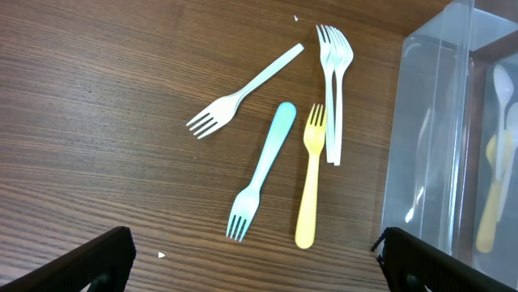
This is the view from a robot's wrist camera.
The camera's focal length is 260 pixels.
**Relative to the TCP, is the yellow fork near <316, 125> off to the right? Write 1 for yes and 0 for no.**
1

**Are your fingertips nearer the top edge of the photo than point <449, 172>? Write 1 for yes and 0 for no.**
0.

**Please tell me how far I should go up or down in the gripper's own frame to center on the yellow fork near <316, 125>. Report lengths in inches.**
It's 1.6 inches down in the gripper's frame.

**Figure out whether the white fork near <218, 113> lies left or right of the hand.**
For the white fork near <218, 113>, it's left.

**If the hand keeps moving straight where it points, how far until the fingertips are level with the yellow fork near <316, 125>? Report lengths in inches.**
The yellow fork near <316, 125>: 8.4 inches.

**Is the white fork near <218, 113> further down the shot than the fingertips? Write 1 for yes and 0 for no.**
0.

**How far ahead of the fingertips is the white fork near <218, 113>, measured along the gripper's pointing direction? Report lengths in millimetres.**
198 millimetres ahead.

